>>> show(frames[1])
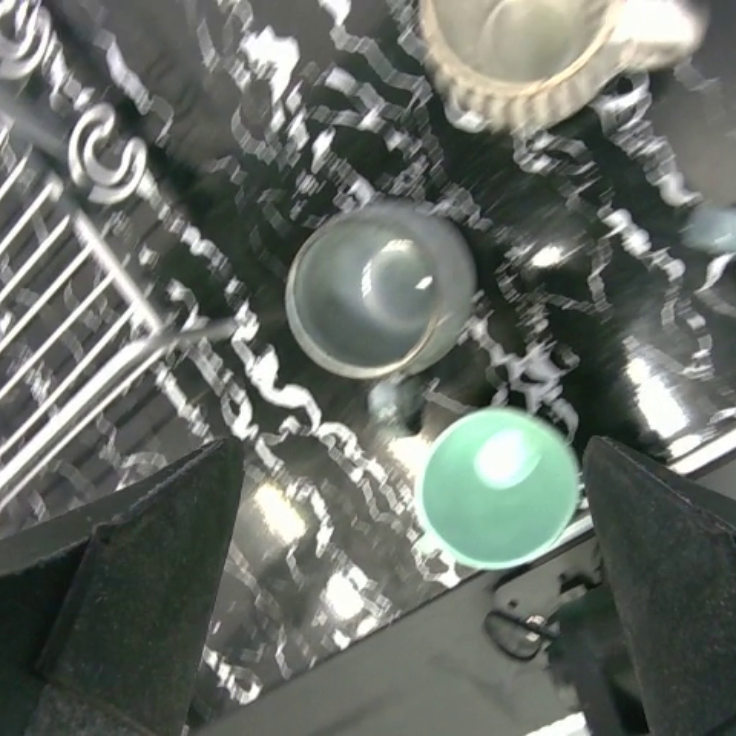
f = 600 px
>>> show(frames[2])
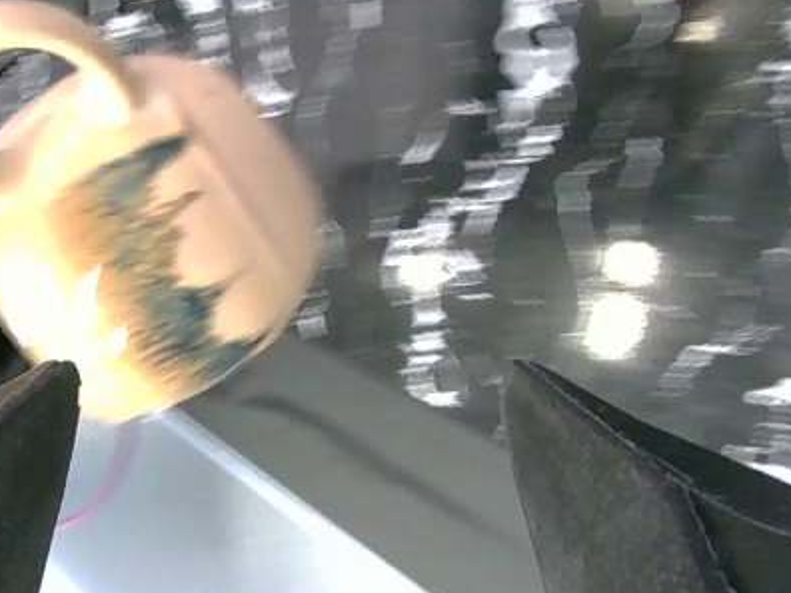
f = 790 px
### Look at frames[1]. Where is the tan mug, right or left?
right

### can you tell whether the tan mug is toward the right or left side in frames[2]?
left

